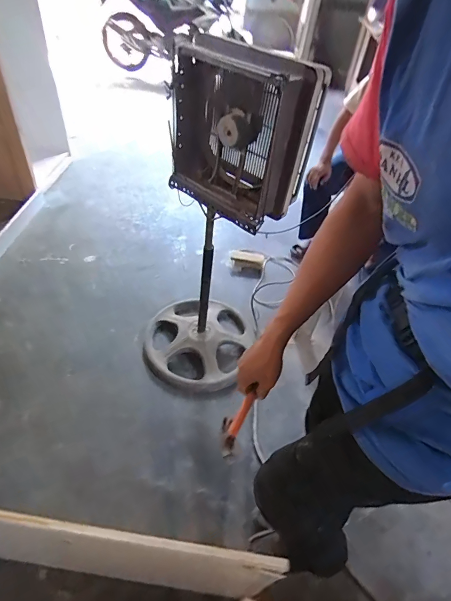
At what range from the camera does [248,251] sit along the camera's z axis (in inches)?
79.52

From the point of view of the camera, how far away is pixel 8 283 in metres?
1.701

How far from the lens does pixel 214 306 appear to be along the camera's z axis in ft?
5.617

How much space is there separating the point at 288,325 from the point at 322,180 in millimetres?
1390

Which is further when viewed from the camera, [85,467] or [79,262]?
[79,262]

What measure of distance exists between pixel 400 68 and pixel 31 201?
224.8 cm

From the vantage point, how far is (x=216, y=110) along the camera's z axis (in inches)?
42.56

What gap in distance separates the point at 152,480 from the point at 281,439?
511 millimetres

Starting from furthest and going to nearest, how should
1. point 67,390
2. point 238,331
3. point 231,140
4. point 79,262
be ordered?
point 79,262 > point 238,331 > point 67,390 > point 231,140

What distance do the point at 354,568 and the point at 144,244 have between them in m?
1.654

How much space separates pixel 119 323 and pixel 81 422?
1.579 feet

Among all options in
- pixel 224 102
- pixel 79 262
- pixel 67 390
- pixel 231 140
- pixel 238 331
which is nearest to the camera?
pixel 231 140

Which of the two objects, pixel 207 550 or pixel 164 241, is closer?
pixel 207 550

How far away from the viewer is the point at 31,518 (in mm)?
660

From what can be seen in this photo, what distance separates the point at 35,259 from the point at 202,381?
1099 millimetres

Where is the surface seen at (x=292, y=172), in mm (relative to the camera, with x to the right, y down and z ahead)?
(182, -348, 967)

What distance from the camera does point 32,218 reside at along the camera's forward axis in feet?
6.606

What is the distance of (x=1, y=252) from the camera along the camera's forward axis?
70.03 inches

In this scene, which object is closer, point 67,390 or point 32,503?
point 32,503

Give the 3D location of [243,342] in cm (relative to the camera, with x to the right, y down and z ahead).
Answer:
(7.8, 18.5, 154.5)

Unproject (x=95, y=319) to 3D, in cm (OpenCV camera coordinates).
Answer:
(-60.0, 9.0, 163.2)

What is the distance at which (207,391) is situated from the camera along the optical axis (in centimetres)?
140.8

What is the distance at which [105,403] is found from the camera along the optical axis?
1378 mm
